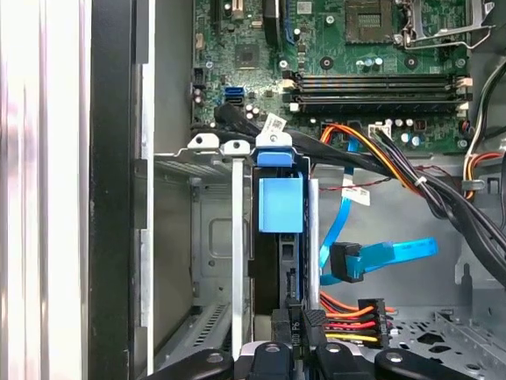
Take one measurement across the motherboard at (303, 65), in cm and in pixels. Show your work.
True size ≈ 24.2 cm
Edge pixels: (194, 65), (466, 65)
Apparent size = 466 − 194 = 272 px
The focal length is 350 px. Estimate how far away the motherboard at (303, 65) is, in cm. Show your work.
Depth = focal length × true size / apparent size = 350 × 24.2 / 272 = 31.1 cm
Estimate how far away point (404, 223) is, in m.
0.32
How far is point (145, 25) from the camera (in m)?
0.16
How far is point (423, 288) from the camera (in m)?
0.32
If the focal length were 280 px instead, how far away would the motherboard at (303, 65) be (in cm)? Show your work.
Depth = focal length × true size / apparent size = 280 × 24.2 / 272 = 24.9 cm
